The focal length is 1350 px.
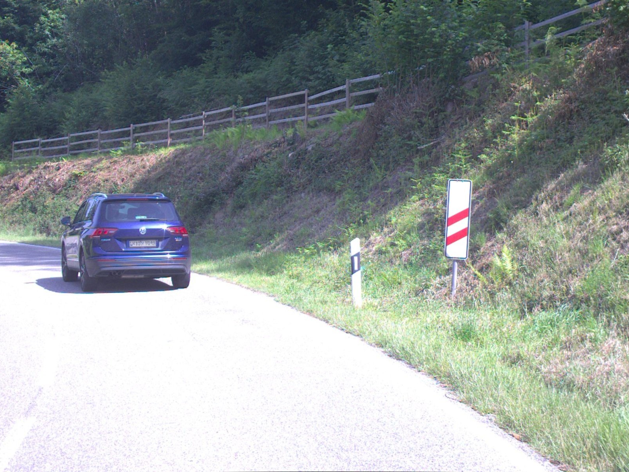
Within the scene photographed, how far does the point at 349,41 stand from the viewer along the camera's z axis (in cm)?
4518

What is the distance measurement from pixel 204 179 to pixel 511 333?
27465 mm

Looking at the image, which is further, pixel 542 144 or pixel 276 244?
pixel 276 244

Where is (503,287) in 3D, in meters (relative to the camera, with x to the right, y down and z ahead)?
(2.21, 0.60, 15.68)

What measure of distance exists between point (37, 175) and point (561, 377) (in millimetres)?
46028

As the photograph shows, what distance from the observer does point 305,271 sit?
953 inches

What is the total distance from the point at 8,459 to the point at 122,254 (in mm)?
13142

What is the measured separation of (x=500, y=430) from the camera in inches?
362

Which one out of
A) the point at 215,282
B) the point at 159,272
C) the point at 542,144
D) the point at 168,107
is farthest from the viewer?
the point at 168,107

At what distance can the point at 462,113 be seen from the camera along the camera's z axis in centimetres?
2643

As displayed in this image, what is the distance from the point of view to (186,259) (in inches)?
848

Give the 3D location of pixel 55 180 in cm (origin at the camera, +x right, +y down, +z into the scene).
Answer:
(-993, -211, 5176)

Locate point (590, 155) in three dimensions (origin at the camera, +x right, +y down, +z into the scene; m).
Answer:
(3.64, -1.05, 17.73)

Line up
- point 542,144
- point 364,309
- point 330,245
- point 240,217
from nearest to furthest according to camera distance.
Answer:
1. point 364,309
2. point 542,144
3. point 330,245
4. point 240,217

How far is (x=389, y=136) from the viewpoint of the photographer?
28695 millimetres

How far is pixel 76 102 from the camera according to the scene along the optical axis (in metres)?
63.7

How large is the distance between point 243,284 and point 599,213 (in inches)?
390

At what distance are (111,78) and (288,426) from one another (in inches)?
2413

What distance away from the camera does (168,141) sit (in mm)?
54135

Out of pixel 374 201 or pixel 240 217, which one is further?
pixel 240 217

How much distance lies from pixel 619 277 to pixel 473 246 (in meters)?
4.94

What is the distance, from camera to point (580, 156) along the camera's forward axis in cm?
1798

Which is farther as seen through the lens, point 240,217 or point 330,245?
point 240,217
